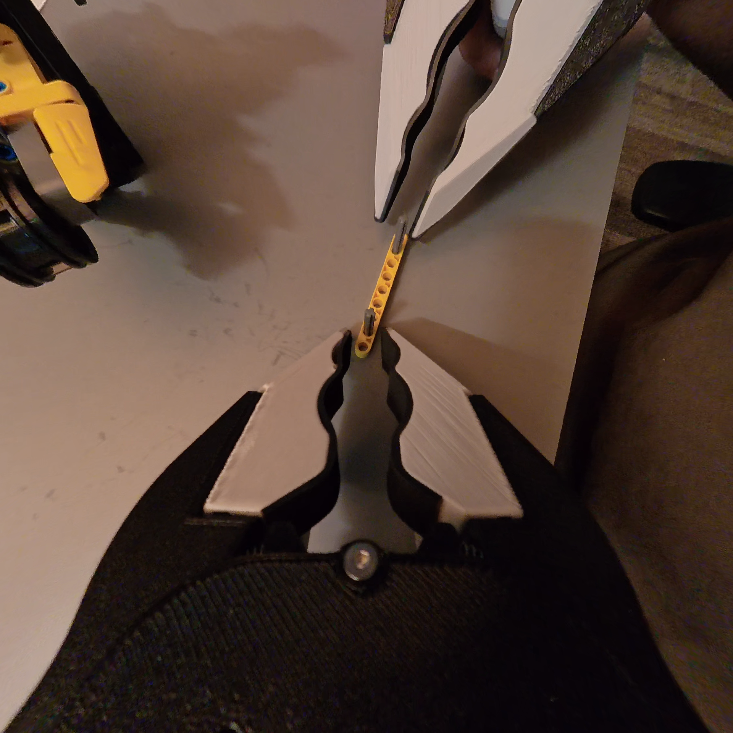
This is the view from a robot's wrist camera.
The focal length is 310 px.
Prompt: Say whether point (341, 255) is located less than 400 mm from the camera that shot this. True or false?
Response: true

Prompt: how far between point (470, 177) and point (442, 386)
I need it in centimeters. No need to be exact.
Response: 10 cm

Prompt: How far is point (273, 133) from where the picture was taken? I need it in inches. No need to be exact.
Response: 7 in

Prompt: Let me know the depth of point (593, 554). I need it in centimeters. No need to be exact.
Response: 6 cm

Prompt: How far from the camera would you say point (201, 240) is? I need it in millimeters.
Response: 168 mm

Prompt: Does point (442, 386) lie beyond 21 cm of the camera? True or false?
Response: false

